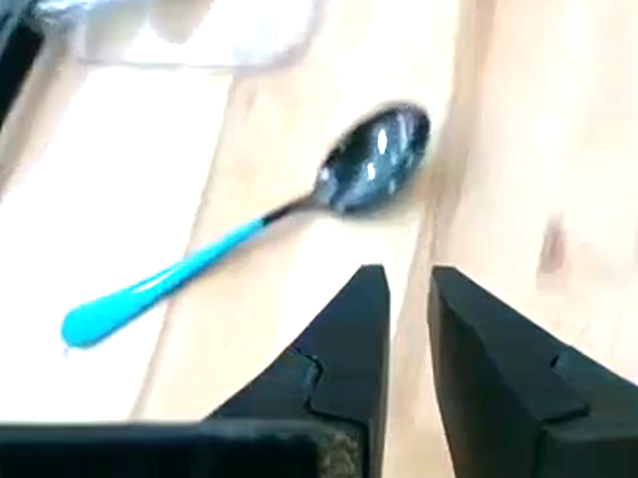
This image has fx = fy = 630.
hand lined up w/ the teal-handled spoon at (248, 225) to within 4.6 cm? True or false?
False.

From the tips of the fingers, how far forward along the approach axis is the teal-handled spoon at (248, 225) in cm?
13.1

